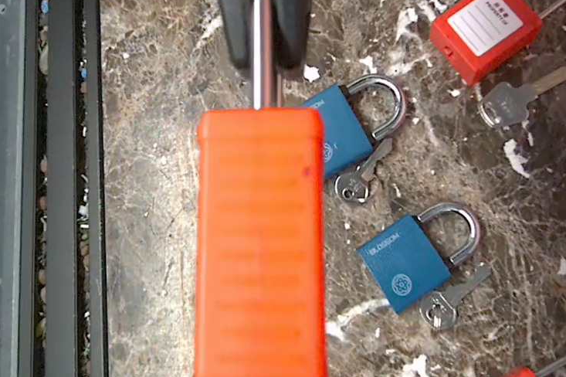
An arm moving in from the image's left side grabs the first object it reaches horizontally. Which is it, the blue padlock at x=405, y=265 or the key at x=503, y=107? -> the blue padlock
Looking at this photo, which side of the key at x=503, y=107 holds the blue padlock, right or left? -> left
